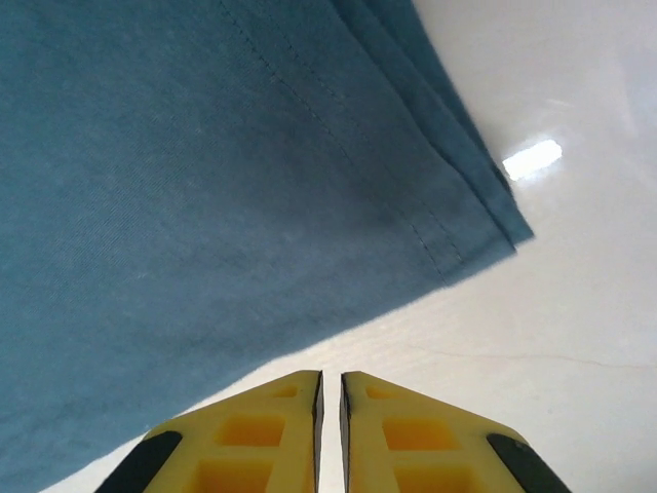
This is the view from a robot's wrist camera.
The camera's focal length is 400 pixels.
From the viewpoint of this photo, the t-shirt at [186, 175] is 11.3 centimetres away.
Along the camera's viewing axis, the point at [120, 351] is 15.6 centimetres out.
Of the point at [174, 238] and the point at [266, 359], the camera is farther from the point at [266, 359].
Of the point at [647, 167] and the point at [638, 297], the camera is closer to the point at [647, 167].
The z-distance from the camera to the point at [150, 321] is 14.7 centimetres.
